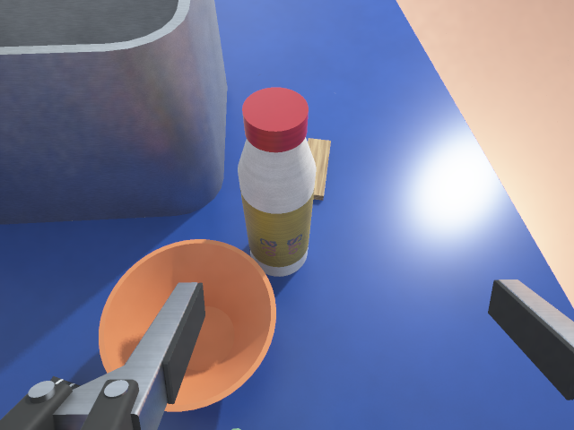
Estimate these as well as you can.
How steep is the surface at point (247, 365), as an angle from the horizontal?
59°
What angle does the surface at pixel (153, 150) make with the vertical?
0°
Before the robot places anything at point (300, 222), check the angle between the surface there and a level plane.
90°
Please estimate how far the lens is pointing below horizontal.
56°
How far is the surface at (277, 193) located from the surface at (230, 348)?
10.6 cm
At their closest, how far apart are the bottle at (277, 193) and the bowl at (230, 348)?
1.3 cm
